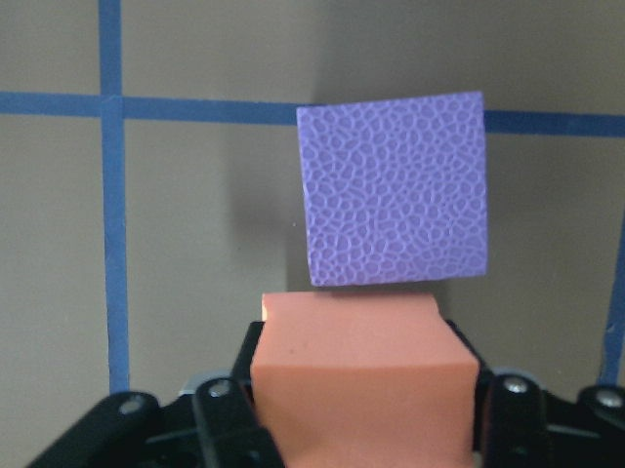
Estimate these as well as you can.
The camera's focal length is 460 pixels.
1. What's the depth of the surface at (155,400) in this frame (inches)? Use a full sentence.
The surface at (155,400) is at a depth of 4.1 inches.
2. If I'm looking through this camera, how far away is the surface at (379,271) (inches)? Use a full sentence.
The range from the camera to the surface at (379,271) is 5.9 inches.
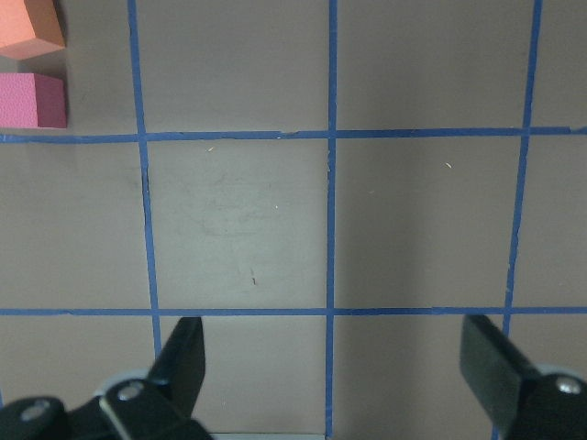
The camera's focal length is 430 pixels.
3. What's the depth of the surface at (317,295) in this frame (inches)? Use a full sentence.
The surface at (317,295) is at a depth of 22.7 inches.
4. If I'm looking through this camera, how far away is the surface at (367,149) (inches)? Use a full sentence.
The range from the camera to the surface at (367,149) is 21.2 inches.
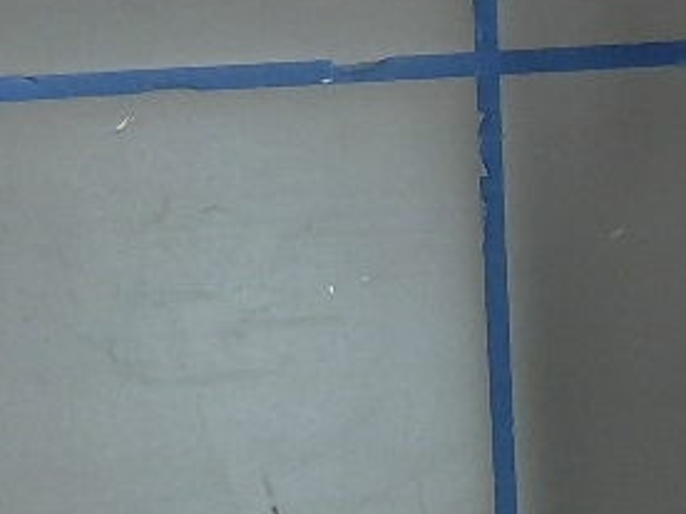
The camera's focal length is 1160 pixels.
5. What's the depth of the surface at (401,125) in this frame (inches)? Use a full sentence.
The surface at (401,125) is at a depth of 19.1 inches.
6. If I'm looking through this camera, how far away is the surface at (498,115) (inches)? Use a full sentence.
The range from the camera to the surface at (498,115) is 18.8 inches.
